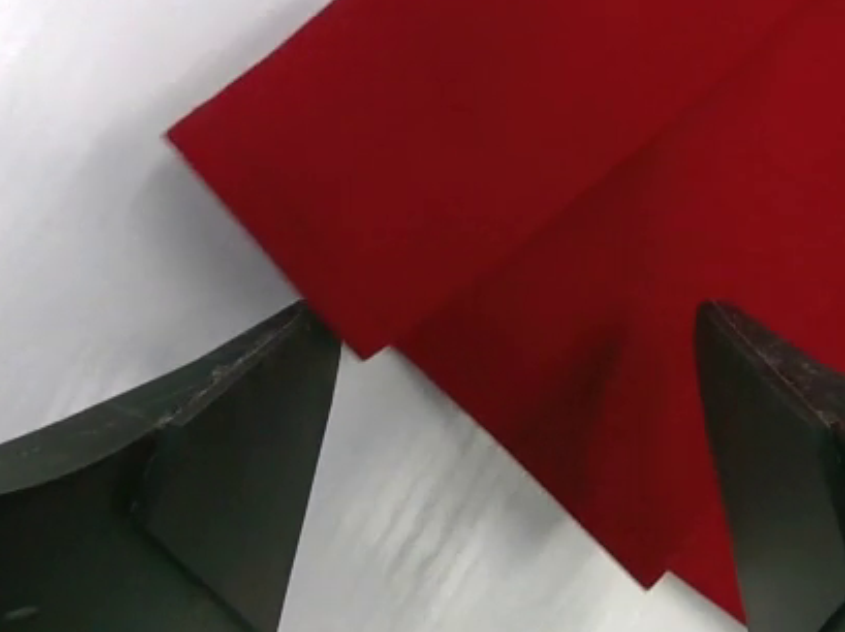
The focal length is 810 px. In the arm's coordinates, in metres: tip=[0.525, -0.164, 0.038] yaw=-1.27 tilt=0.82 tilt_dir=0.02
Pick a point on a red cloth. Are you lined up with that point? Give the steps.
Red cloth: pixel (817, 40)
Spot straight below the gripper: (498, 301)
Gap right in the image ≈ 0.072 m
Gap up in the image ≈ 0.053 m
Image right, in the arm's axes = (cos(yaw), sin(yaw)) = (cos(-1.27), sin(-1.27)) = (0.296, -0.955)
Image up, in the arm's axes = (-sin(yaw), cos(yaw)) = (0.955, 0.296)
Move = gap right · image right + gap up · image up = 0.072 · (0.296, -0.955) + 0.053 · (0.955, 0.296) = (0.072, -0.053) m
Target = tip + move = (0.525, -0.164) + (0.072, -0.053) = (0.597, -0.217) m
Length of the move = √(0.072² + (-0.053)²) = 0.089 m
Lined up (within 0.02 m)? 0.089 ≥ 0.02, so no
